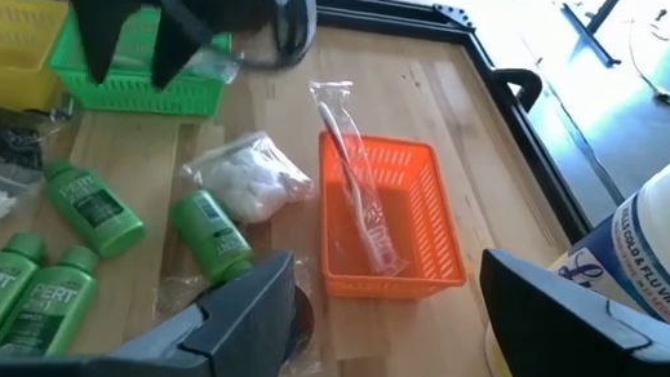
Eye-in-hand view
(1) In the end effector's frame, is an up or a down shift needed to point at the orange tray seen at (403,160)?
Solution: Down.
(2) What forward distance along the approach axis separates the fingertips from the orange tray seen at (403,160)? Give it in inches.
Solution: 11.9 in.
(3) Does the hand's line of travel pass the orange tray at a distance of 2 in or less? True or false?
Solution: False.
